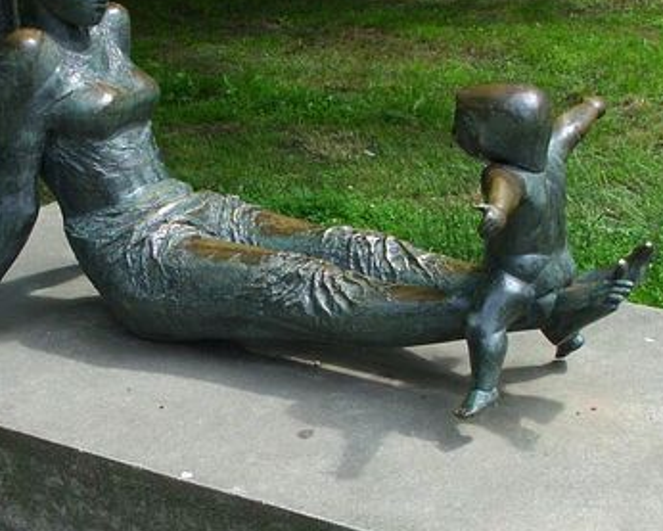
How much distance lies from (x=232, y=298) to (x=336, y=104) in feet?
14.3

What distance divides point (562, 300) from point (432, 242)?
2.30 metres

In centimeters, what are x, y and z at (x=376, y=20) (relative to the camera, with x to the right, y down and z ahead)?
(30, -165, 1043)

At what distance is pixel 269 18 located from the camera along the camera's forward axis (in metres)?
10.7

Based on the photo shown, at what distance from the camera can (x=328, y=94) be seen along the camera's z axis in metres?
8.81

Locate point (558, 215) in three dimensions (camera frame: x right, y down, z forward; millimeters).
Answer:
(582, -127, 3939)

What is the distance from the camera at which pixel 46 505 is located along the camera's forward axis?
4.24 m

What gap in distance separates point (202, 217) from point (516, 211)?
1220 mm

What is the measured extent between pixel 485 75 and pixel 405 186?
197 centimetres

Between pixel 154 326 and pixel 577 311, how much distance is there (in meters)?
1.33

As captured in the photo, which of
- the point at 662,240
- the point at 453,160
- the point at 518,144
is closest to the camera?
the point at 518,144

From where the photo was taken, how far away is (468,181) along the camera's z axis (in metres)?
7.32

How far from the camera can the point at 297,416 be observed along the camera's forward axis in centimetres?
420

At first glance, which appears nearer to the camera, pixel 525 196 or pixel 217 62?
pixel 525 196

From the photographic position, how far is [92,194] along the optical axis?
4625mm

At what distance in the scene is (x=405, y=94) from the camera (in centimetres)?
869

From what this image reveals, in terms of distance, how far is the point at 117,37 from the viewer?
4757 mm

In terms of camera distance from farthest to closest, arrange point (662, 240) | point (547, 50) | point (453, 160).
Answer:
point (547, 50) → point (453, 160) → point (662, 240)

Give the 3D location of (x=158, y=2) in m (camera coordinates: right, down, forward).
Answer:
(-1.26, -1.90, 11.12)

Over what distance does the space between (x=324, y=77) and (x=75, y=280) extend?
4168mm

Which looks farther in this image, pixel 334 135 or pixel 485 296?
pixel 334 135

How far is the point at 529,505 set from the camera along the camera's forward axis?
3.73 m

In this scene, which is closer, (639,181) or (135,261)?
(135,261)
